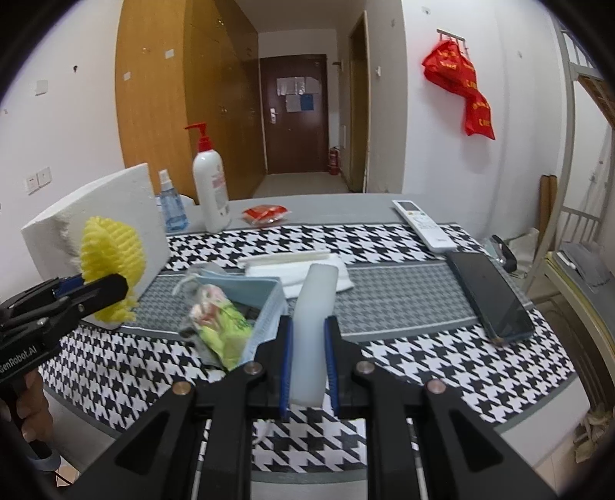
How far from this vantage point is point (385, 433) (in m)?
0.05

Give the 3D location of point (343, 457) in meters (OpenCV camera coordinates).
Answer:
(0.025, 0.136, 0.120)

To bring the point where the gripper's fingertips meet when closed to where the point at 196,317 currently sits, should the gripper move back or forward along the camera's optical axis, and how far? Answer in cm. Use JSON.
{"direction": "forward", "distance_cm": 5.8}

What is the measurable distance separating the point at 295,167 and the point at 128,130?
2890 millimetres

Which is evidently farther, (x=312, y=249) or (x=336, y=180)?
(x=336, y=180)

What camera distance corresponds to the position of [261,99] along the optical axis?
3.01m

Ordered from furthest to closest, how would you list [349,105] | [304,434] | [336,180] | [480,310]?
[336,180]
[349,105]
[480,310]
[304,434]

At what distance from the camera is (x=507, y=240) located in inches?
49.90

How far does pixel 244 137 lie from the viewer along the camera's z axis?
7.714 ft

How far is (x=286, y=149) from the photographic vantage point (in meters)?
3.50

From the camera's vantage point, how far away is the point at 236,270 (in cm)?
30.8

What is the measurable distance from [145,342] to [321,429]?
7.95 inches

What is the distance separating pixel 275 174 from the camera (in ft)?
12.23

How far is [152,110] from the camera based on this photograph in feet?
3.33

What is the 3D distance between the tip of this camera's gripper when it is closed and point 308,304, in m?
0.01

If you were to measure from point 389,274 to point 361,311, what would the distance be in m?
0.08

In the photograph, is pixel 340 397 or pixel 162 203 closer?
pixel 340 397

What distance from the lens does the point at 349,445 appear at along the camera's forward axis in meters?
0.13

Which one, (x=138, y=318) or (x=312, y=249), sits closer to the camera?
(x=138, y=318)

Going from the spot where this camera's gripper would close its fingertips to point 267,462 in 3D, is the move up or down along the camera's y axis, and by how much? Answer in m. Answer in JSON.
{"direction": "down", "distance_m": 0.103}

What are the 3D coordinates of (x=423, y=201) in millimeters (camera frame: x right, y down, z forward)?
(277, -145, 506)

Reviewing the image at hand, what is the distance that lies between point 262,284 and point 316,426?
131 millimetres

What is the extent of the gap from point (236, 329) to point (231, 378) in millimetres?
108

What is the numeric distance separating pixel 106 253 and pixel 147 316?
0.550 feet

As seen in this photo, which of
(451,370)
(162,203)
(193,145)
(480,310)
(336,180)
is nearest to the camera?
(451,370)

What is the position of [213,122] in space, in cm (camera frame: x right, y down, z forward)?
(-73.2, -108.1, 149.6)

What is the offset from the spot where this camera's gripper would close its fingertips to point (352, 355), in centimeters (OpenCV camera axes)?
(1.7, 0.1, -4.1)
